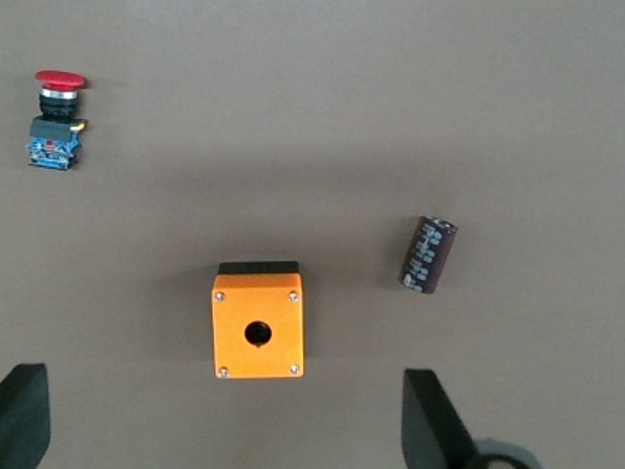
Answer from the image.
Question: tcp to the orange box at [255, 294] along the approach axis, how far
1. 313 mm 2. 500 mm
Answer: 1

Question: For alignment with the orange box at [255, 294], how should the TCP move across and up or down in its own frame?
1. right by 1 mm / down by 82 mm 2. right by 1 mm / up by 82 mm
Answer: 1

